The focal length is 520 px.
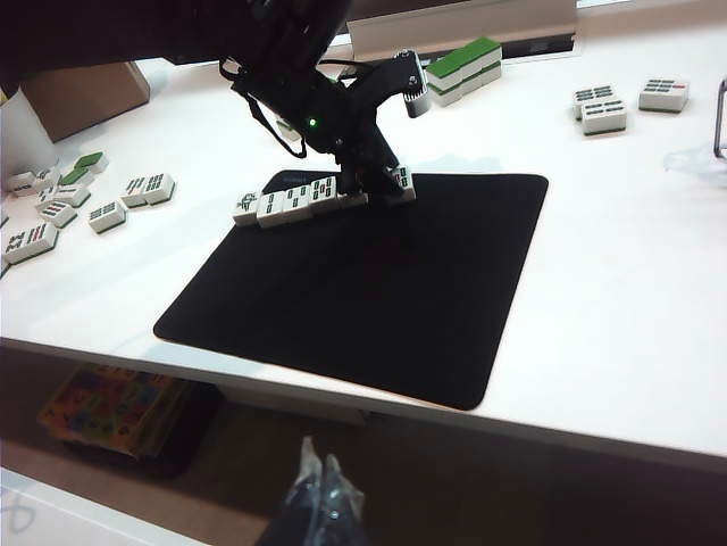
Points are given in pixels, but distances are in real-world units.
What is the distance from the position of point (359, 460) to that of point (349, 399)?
837 mm

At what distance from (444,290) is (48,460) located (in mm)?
1491

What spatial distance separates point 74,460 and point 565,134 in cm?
151.2

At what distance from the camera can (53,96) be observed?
100.1 cm

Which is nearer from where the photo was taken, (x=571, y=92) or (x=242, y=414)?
(x=571, y=92)

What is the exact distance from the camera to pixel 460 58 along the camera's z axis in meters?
0.708

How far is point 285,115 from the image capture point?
47.3 centimetres

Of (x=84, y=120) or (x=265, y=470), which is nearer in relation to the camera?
(x=84, y=120)

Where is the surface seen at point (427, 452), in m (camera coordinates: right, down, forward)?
(0.131, 0.412, 1.180)

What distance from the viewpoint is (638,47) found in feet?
2.239

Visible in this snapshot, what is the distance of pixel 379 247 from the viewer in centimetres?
55.1

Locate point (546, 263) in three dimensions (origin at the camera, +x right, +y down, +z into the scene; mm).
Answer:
(162, -7, 473)

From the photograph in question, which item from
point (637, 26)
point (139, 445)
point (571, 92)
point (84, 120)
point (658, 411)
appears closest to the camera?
point (658, 411)

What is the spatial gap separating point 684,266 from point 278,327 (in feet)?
1.194

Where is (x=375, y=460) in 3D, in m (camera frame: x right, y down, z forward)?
(0.012, 0.437, 1.201)

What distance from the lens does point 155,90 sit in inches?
43.16

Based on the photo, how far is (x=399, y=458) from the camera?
3.887 feet

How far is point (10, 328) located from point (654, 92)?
80.5 centimetres

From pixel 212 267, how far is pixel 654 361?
1.509ft

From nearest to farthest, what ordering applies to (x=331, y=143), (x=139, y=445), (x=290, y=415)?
(x=331, y=143) → (x=139, y=445) → (x=290, y=415)

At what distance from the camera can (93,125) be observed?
3.470 feet

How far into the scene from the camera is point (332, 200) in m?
0.606

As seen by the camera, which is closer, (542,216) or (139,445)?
(542,216)
